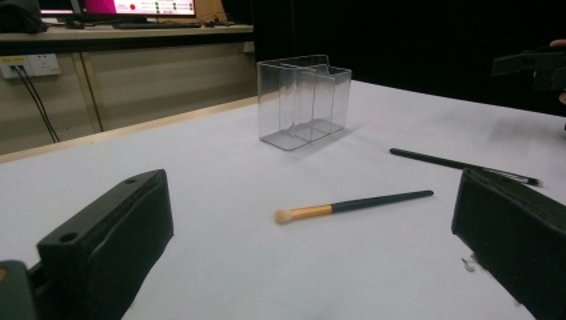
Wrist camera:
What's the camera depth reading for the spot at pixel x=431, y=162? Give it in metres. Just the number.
0.341
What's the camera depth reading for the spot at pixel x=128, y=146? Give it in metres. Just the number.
0.369
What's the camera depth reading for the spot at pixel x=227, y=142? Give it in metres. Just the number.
0.388
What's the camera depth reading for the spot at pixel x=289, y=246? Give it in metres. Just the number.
0.216
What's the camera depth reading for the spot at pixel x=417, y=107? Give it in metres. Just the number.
0.539
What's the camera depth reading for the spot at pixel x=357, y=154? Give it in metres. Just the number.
0.362
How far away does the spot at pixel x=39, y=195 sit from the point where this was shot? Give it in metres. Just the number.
0.269
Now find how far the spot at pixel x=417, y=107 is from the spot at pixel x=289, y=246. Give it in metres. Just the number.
0.437
